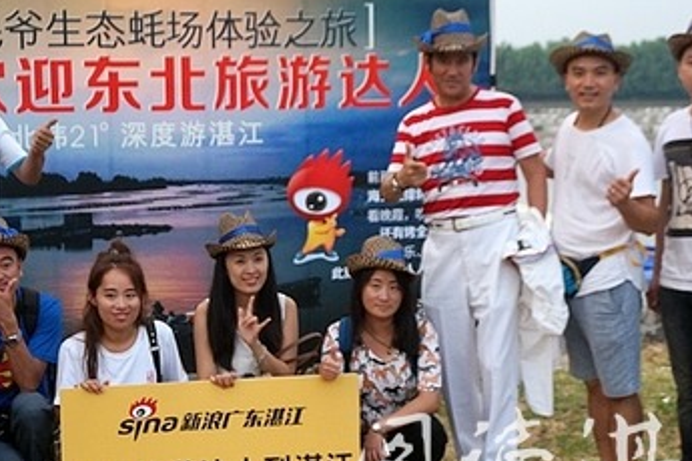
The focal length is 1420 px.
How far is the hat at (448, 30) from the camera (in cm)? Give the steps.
Edges: (419, 38), (486, 37)
True span ≈ 23.0 cm
Apparent span = √((486 - 419)² + (38 - 37)²) = 67 px
Depth = focal length · true span / apparent span = 1420 · 23.0 / 67 = 487.5 cm
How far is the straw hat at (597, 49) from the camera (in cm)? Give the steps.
Edges: (549, 55), (630, 55)
True span ≈ 28.6 cm
Apparent span = 630 - 549 = 81 px
Depth = focal length · true span / apparent span = 1420 · 28.6 / 81 = 501.4 cm
